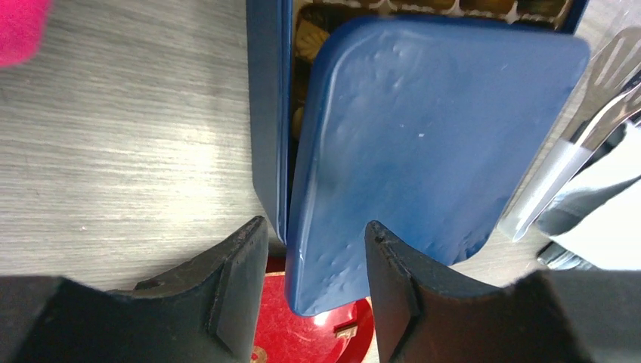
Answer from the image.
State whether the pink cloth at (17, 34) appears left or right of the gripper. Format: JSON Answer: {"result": "left"}
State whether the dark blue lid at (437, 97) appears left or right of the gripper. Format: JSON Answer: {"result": "right"}
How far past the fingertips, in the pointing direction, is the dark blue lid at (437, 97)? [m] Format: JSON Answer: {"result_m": 0.048}
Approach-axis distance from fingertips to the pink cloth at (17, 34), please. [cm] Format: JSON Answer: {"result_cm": 4.5}
